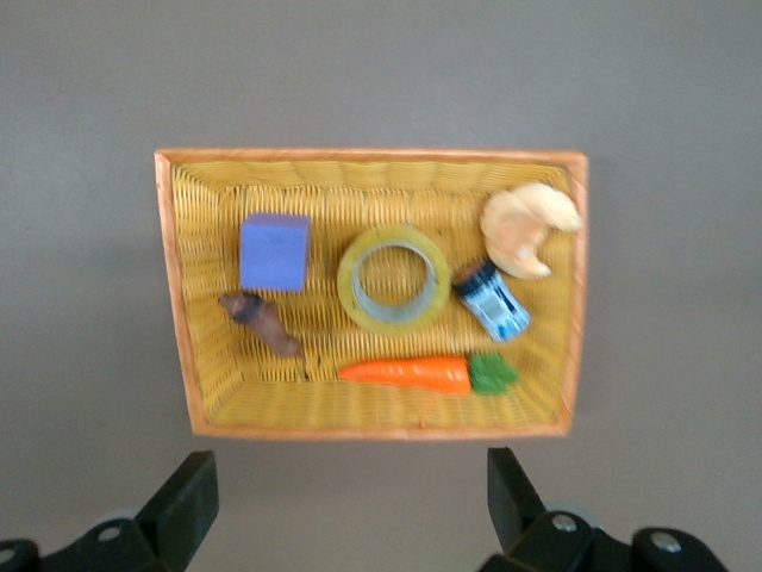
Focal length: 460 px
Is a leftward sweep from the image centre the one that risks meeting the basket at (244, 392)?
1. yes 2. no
1.
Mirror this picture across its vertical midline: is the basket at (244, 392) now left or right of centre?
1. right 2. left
1.
